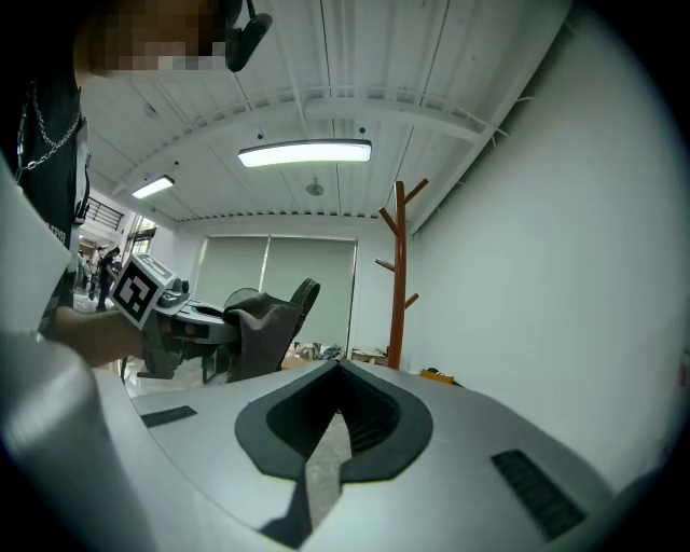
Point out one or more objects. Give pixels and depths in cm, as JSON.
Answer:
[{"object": "coat rack", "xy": [399, 284], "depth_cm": 42.6}]

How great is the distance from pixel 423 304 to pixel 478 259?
45.47 inches

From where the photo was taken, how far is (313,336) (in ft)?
8.549

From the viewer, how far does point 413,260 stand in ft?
8.484

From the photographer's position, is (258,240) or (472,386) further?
(258,240)

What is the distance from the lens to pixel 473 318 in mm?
1197

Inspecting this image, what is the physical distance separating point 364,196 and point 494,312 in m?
2.043

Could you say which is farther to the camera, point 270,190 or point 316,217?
point 316,217

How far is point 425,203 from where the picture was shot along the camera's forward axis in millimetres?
1993

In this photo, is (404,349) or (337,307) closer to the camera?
(404,349)

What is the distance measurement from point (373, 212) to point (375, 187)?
612mm

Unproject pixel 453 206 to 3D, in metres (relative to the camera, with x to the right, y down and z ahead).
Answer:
(1.303, -0.865, 1.638)

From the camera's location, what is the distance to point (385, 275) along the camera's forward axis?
261.9 centimetres

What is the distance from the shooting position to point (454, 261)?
62.70 inches

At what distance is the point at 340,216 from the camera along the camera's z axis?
8.907 ft

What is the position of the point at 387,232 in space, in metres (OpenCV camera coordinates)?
(0.768, -0.823, 2.760)

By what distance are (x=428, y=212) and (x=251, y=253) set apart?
3.109 m

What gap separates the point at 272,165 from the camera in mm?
1637
